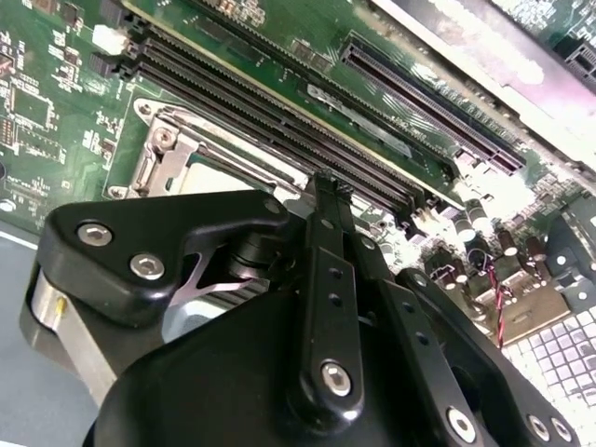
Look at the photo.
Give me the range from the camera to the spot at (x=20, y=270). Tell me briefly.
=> The camera is separated from the spot at (x=20, y=270) by 8.1 inches.
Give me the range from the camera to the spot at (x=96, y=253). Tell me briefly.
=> The camera is separated from the spot at (x=96, y=253) by 2.7 inches.
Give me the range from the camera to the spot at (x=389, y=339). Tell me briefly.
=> The camera is separated from the spot at (x=389, y=339) by 3.3 inches.
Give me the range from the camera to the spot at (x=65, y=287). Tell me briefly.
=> The camera is separated from the spot at (x=65, y=287) by 2.8 inches.
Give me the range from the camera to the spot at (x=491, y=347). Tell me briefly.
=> The camera is separated from the spot at (x=491, y=347) by 3.8 inches.
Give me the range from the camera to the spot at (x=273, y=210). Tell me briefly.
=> The camera is separated from the spot at (x=273, y=210) by 4.4 inches.
